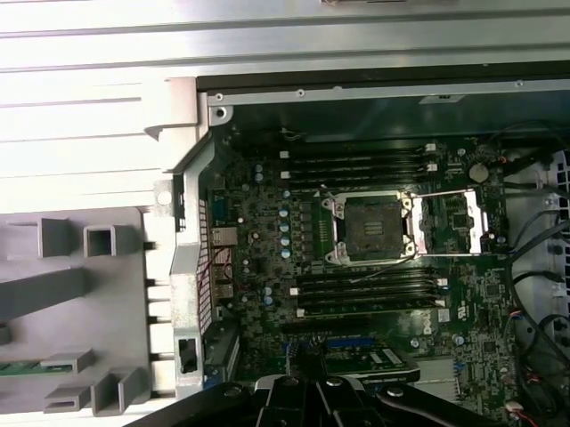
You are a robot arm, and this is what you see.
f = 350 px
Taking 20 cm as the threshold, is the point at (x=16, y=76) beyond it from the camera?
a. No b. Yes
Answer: b
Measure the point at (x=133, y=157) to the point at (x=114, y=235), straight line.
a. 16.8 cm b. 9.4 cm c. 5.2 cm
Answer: b
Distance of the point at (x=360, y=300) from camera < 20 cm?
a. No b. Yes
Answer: a
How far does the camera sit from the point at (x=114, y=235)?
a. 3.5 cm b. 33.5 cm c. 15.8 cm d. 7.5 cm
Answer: b
